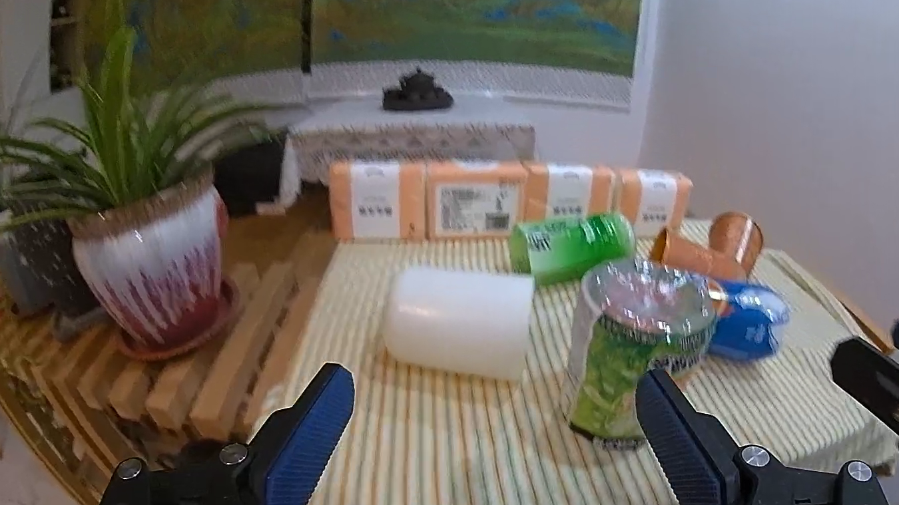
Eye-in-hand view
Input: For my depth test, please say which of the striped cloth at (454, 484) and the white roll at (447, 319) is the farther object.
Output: the white roll
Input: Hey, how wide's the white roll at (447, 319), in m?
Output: 0.093 metres
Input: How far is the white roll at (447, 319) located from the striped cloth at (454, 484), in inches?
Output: 4.0 inches
